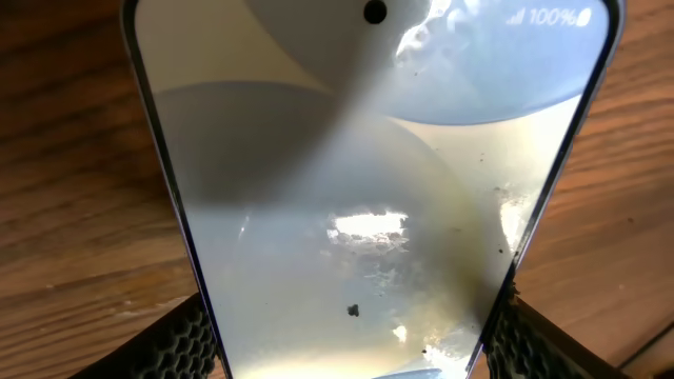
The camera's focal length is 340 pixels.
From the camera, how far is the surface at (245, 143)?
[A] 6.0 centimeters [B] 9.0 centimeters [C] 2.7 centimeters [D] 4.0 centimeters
A
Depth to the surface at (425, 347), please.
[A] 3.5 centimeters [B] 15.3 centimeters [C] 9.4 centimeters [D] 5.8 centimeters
C
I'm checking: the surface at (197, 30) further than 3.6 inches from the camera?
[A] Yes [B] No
B
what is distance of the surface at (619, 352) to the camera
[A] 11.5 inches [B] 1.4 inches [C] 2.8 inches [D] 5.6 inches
A
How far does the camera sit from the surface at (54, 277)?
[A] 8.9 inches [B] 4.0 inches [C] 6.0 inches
B
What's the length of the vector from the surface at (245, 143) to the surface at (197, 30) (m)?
0.019 meters
